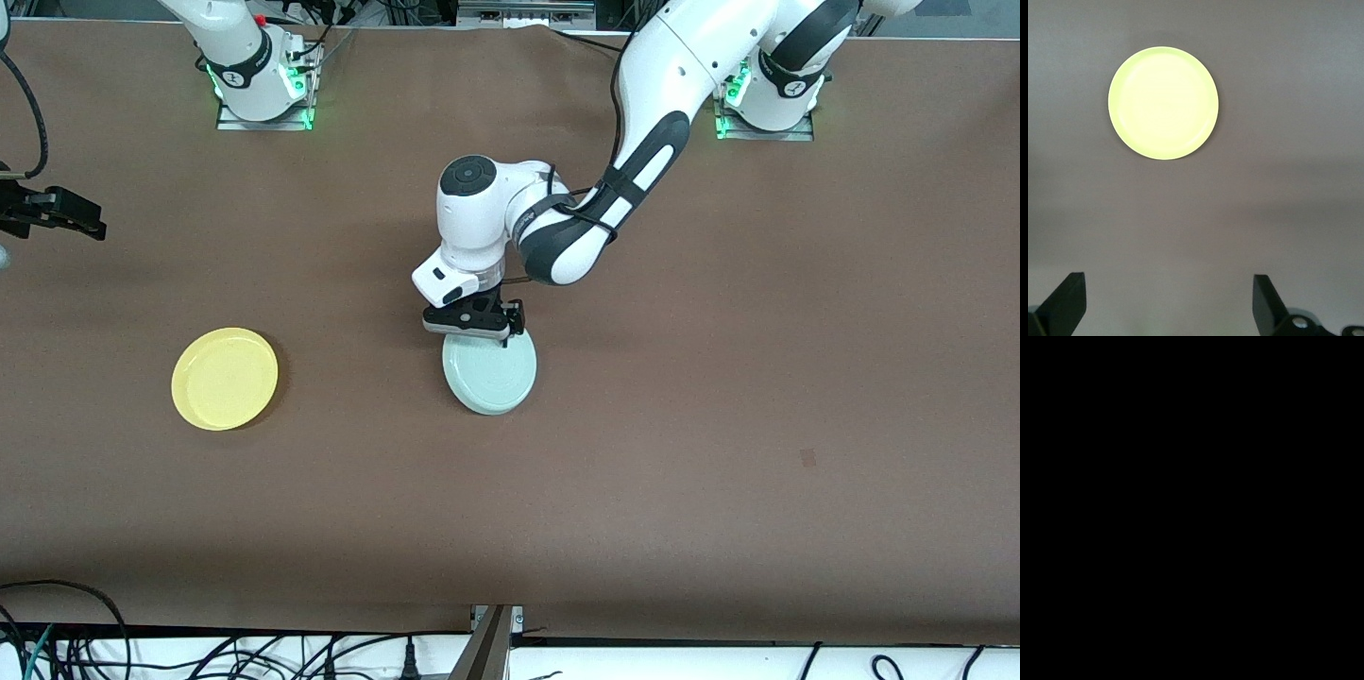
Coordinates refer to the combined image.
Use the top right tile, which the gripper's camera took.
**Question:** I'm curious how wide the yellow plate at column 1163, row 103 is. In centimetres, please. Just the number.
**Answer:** 18.7

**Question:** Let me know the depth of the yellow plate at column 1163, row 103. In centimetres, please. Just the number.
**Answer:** 49.2

